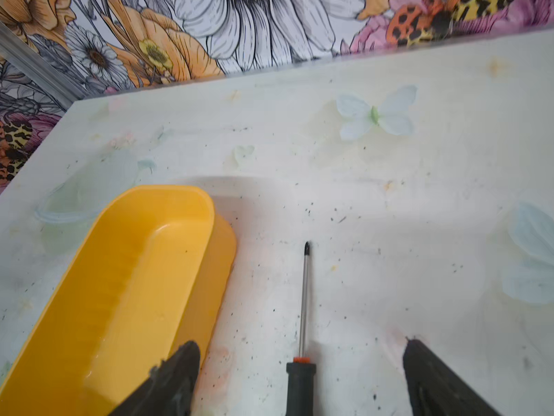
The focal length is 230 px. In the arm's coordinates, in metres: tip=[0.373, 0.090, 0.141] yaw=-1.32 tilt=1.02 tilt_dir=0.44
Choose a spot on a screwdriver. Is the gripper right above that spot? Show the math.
Screwdriver: at (300, 369)
Where the gripper would land: (342, 354)
Error right in the picture ≈ -0.032 m
Error up in the picture ≈ -0.009 m
Picture right, in the arm's axes = (cos(yaw), sin(yaw)) = (cos(-1.32), sin(-1.32)) = (0.248, -0.969)
Picture up, in the arm's axes = (-sin(yaw), cos(yaw)) = (0.969, 0.248)
Move = error right × picture right + error up × picture up = -0.032 × (0.248, -0.969) + (-0.009) × (0.969, 0.248) = (-0.017, 0.029) m
Target = tip + move = (0.373, 0.090) + (-0.017, 0.029) = (0.356, 0.119) m
Distance to move = √((-0.017)² + 0.029²) = 0.034 m
Lined up (within 0.02 m)? 0.034 ≥ 0.02, so no
